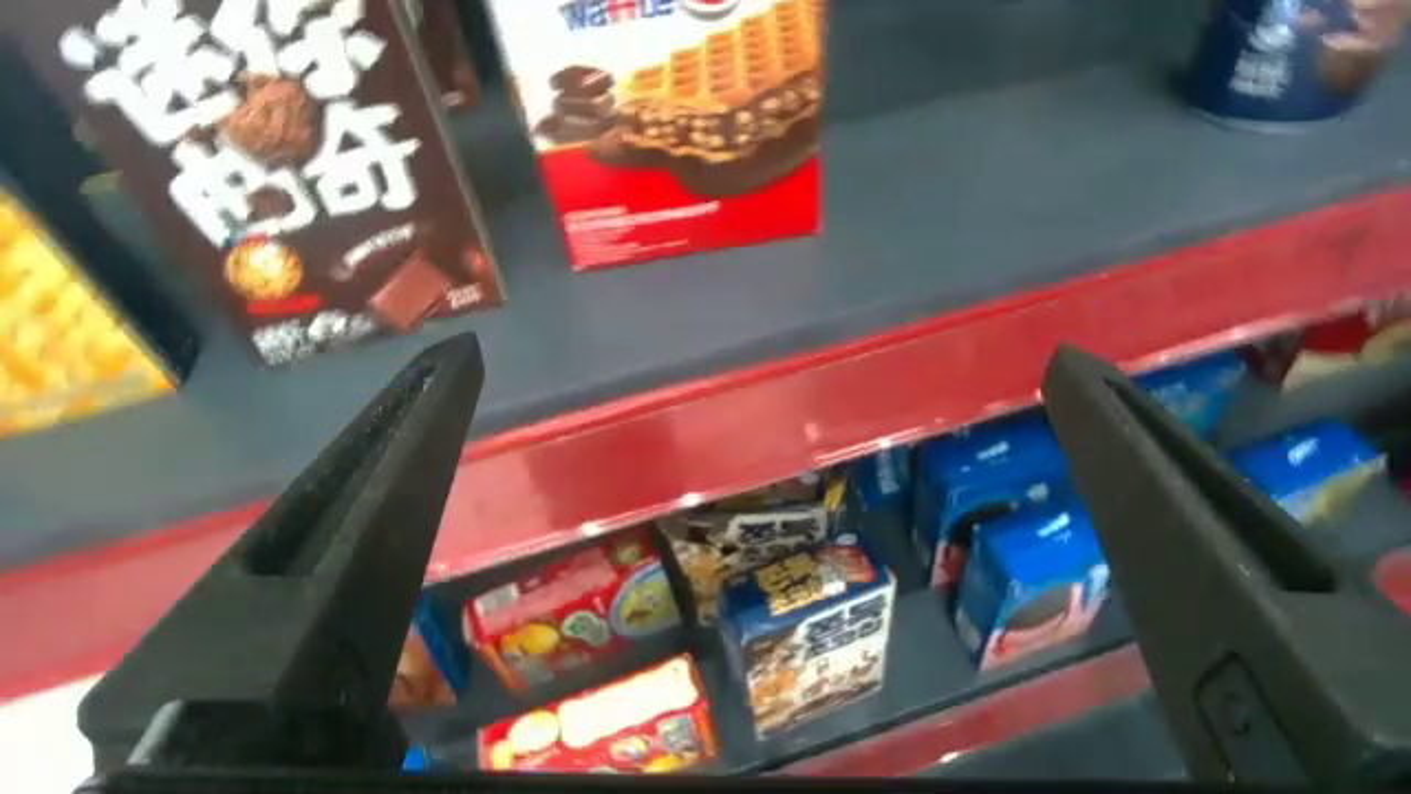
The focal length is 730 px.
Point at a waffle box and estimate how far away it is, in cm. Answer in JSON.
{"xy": [669, 84], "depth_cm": 23.1}
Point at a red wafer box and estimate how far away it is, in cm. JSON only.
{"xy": [633, 726], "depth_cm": 48.9}
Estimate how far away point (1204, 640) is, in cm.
8.1
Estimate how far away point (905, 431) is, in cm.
25.1
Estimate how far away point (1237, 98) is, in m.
0.30
